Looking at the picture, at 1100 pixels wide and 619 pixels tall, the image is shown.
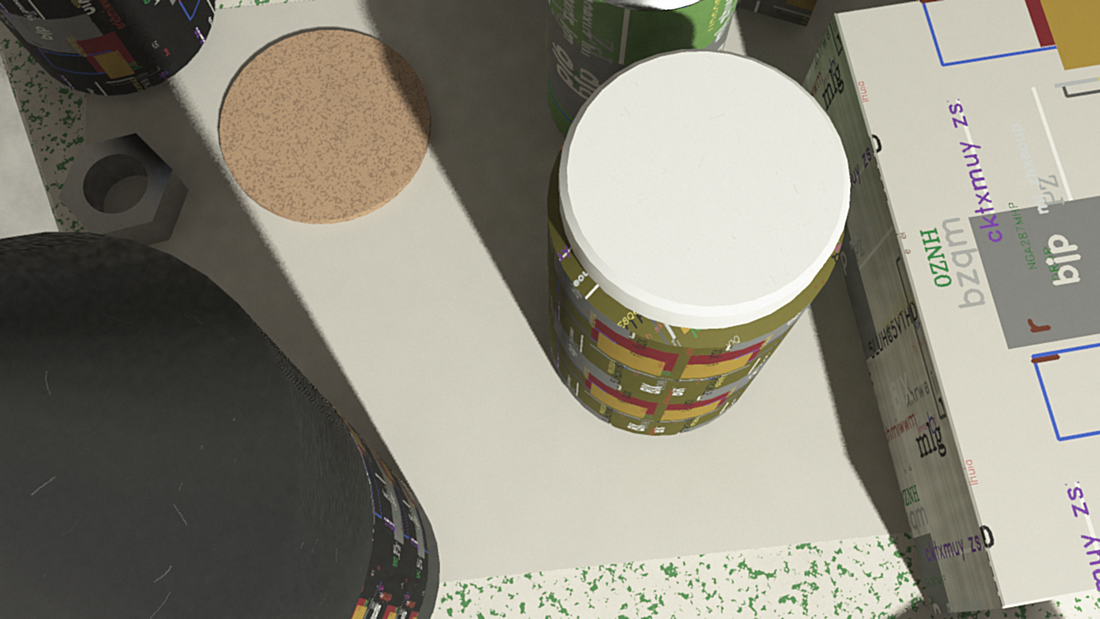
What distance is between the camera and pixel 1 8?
397 mm

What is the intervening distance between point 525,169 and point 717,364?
0.546 feet

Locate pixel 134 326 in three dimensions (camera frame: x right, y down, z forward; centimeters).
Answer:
(-6.1, 0.2, 16.2)

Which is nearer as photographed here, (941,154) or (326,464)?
(326,464)

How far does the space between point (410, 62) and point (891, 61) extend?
0.638 ft

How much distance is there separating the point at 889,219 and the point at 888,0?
14.3 centimetres

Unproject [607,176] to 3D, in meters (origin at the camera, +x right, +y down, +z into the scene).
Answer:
(0.015, -0.034, 0.282)

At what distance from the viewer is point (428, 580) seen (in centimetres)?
36.6

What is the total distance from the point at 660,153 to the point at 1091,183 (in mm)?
180

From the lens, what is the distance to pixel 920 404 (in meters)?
0.38

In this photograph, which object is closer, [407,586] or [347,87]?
[407,586]

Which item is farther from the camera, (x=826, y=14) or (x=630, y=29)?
(x=826, y=14)

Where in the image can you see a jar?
(687, 235)

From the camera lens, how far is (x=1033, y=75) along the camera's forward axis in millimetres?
387

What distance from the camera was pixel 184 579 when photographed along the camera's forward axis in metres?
0.16

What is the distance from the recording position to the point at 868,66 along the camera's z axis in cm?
38.8

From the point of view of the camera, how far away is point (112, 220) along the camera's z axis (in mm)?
421

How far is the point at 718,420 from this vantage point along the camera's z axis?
1.372ft
